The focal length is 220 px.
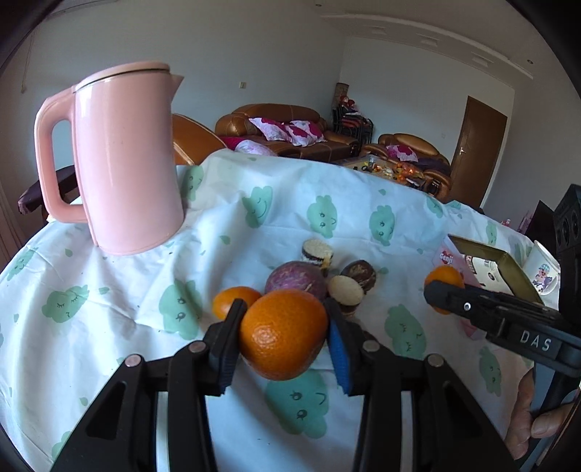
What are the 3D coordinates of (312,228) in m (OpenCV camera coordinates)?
(0.039, -0.027, 0.297)

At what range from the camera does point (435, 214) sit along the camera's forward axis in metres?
0.312

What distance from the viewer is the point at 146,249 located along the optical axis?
228 millimetres

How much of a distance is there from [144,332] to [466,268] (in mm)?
344

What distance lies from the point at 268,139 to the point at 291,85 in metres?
1.566

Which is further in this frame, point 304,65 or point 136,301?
point 304,65

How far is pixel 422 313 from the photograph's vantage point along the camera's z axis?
0.199m

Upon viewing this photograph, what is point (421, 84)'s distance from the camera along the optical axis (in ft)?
8.797

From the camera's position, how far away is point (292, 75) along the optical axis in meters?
2.670

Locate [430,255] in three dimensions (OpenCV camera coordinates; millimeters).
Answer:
(229, 10, 293)

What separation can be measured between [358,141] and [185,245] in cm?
388.7

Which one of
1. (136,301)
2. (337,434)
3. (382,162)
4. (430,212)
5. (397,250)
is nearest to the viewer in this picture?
(337,434)

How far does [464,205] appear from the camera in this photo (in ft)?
1.103

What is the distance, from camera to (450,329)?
0.184 m

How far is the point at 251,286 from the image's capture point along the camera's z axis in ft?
0.678

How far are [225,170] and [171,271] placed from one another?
0.567 feet

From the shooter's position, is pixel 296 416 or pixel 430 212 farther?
pixel 430 212

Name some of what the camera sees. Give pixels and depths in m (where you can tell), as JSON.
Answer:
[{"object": "pink kettle", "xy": [123, 156], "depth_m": 0.172}, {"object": "paper cup", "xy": [543, 270]}]
